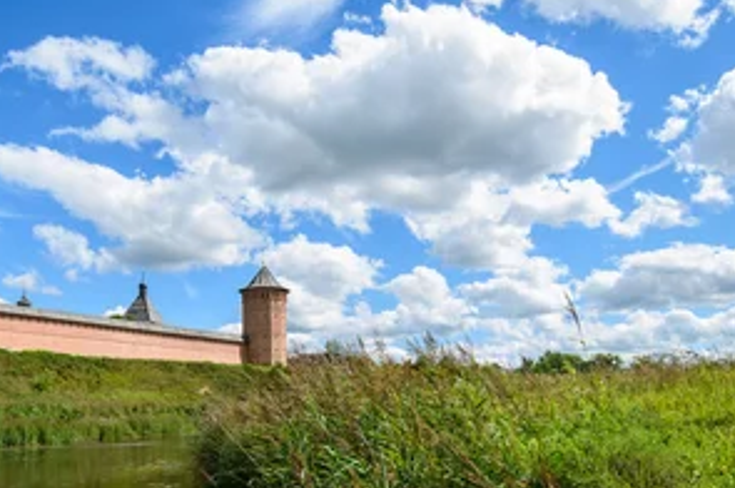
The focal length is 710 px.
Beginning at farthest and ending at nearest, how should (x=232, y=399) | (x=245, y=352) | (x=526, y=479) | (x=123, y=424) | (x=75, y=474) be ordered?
(x=245, y=352) → (x=123, y=424) → (x=75, y=474) → (x=232, y=399) → (x=526, y=479)

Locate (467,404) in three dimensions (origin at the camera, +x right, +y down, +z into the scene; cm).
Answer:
(69, 114, 492)

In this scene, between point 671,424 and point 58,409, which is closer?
point 671,424

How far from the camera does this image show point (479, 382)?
5.48 meters

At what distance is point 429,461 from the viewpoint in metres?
3.76

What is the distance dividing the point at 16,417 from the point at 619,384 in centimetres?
2148

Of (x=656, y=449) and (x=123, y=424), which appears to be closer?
(x=656, y=449)

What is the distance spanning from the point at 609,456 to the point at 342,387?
230cm

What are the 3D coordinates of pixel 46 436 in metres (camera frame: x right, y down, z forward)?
(-10.35, 6.23, 21.74)

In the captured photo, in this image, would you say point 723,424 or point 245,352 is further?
point 245,352

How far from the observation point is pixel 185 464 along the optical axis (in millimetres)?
16184

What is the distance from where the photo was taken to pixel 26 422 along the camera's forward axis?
22.2 metres

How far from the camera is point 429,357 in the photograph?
6.01m

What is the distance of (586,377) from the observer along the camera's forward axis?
7762 millimetres

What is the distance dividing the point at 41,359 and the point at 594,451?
37061 mm

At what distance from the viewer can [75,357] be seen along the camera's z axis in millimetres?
38226

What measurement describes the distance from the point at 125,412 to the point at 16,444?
23.1 feet

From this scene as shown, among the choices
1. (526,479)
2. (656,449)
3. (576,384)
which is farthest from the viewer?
(576,384)

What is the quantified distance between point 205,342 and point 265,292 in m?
6.49

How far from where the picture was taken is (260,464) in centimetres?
544

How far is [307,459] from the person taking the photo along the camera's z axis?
4405 mm

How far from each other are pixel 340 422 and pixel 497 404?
1.15 m

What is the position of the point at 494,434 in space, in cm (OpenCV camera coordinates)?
(75, 114, 414)
